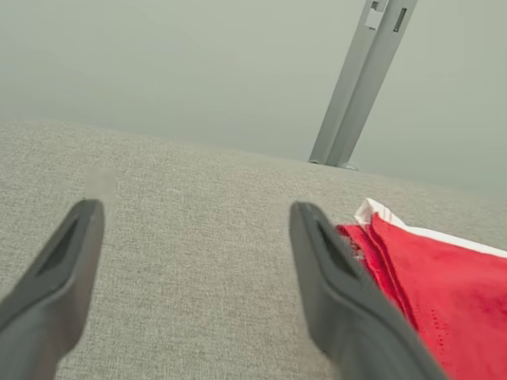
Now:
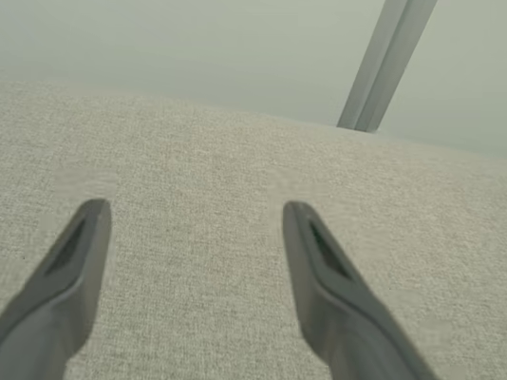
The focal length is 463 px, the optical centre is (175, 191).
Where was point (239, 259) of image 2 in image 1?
[208, 300]
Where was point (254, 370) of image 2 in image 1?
out of view
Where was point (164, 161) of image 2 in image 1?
[137, 202]
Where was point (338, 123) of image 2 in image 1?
[310, 155]
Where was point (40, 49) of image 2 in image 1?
[18, 85]
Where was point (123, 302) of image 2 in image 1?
[94, 346]
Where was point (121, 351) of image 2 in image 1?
out of view
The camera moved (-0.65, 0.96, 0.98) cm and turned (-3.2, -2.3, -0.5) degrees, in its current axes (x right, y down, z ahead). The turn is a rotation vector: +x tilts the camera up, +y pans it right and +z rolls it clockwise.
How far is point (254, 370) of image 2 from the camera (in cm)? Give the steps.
Match in image 1: out of view, so can't triangulate
Depth by eye ≈ 20.5 cm
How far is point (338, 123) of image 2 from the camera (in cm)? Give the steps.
Match in image 1: (310, 155)
Lens distortion: small
Corrected for the turn = (310, 155) rotated by (3.2, 2.3, 0.5) degrees = (332, 130)
Parallax in y = 130 - 123 = 7 px, too small to triangulate
Depth by eye ≈ 76.4 cm
